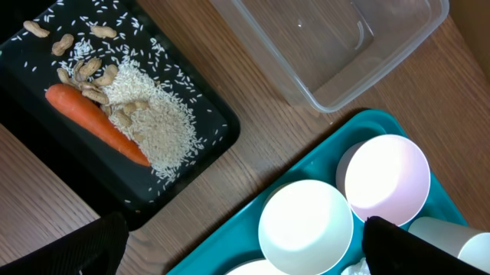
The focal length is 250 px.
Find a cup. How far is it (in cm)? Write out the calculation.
Pixel: (307, 222)
Endpoints: (259, 227), (352, 227)
Size in the image = 352 − 259 = 93 px
Physical size ≈ 11.6 cm
Depth = focal length × physical size ÷ size in the image = 250 × 11.6 ÷ 93 = 31.2 cm
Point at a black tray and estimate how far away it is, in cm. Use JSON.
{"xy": [109, 180], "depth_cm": 30.5}
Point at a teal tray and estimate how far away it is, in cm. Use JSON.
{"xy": [230, 247], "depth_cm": 33.2}
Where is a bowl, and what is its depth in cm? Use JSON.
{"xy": [383, 171], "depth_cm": 34.8}
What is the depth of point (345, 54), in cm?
34.4
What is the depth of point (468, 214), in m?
0.390
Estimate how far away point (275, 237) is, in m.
0.329
